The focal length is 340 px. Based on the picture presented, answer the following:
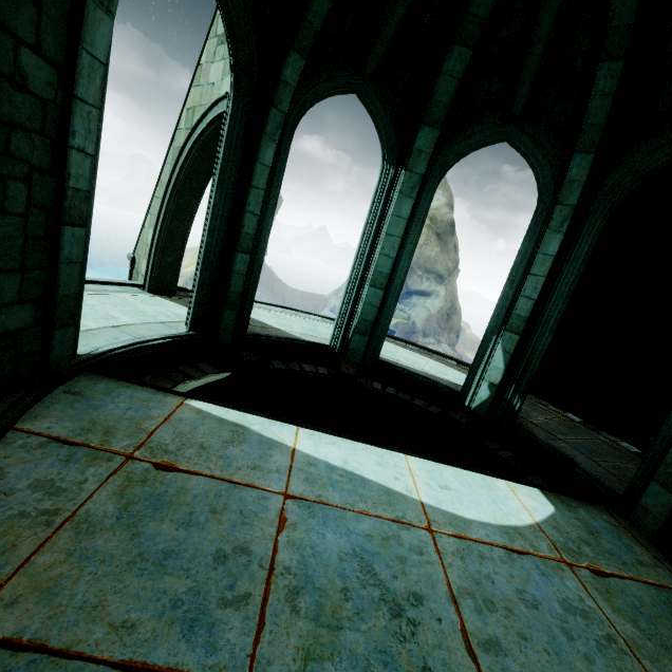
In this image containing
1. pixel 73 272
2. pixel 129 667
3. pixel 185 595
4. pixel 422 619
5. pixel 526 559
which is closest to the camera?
pixel 129 667

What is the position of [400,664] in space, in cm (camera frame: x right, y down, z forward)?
(45, 226, 234)

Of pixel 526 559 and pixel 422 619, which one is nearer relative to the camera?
pixel 422 619

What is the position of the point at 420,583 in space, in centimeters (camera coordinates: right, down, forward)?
(74, 218, 299)

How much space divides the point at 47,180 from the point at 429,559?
5.25 metres

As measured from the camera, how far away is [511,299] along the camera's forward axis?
23.8 feet

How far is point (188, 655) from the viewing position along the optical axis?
2.05 meters

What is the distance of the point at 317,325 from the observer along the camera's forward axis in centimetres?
1089

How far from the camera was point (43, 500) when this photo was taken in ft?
8.93

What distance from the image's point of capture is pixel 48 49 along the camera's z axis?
2959 mm

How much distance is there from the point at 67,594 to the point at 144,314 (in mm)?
6038

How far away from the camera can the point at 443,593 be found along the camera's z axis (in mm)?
2963

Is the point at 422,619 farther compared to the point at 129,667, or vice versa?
the point at 422,619

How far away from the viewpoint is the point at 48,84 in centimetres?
305

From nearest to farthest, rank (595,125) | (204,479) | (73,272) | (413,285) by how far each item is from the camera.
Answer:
(204,479)
(73,272)
(595,125)
(413,285)

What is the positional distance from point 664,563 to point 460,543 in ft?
9.85

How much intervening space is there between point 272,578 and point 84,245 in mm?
4055

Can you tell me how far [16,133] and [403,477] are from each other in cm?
532

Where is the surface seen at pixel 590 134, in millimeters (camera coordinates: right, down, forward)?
(4460, -3536, 5906)

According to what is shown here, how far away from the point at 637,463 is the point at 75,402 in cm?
1036

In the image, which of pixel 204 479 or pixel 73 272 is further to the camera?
pixel 73 272

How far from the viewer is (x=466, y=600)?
2958mm

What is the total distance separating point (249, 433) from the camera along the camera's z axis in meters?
4.38
